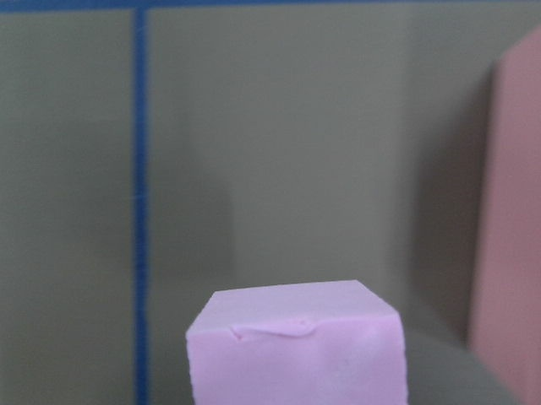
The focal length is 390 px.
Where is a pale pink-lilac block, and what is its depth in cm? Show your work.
Location: (310, 343)
Edge pixels: (188, 342), (403, 342)
Apparent span = 403 - 188 = 215 px
Actual span: about 7.6 cm
Distance from the camera = focal length * actual span / apparent span = 390 * 7.6 / 215 = 13.8 cm
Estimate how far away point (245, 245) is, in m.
0.282
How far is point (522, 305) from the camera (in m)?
0.231
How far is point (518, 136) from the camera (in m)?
0.250
